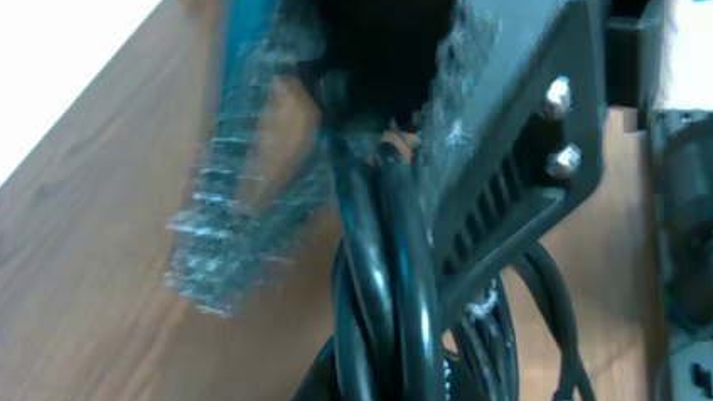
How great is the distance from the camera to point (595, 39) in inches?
4.28

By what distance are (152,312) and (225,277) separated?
1.412 ft

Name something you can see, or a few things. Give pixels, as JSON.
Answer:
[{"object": "cables", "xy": [378, 285]}]

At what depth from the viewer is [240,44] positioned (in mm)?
133

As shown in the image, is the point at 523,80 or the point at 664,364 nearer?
the point at 523,80

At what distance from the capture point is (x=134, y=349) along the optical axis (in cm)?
49.2

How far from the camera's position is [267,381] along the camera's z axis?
1.433 feet

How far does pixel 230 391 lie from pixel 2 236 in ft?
1.241

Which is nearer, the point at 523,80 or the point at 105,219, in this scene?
the point at 523,80

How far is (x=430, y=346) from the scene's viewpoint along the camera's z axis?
0.255ft

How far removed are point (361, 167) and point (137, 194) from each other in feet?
1.947

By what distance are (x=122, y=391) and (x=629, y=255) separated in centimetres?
43.1

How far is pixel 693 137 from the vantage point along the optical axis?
29.6 cm

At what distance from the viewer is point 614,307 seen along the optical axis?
0.399m

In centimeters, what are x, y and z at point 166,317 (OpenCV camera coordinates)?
(-17.1, 10.6, 50.6)

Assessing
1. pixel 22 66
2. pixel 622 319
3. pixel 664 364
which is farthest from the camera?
pixel 22 66

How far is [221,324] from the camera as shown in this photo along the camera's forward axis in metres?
0.484

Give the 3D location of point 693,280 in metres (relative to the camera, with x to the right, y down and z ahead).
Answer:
(0.182, 0.043, 0.281)
